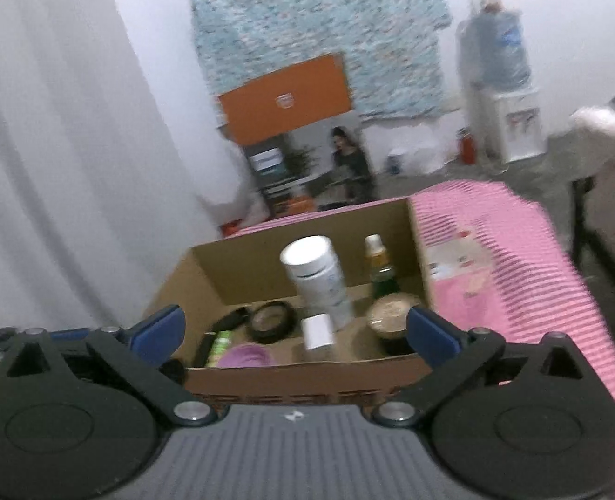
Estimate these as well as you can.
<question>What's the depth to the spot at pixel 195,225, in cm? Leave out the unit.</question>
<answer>159.1</answer>
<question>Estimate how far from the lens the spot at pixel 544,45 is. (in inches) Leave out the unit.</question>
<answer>50.5</answer>
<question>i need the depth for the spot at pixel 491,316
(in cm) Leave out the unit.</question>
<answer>32.2</answer>
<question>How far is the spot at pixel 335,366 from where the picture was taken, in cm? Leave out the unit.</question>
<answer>22.3</answer>
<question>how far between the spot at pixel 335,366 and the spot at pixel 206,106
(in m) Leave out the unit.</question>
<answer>1.801</answer>
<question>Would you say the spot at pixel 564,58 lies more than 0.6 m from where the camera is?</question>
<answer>Yes</answer>
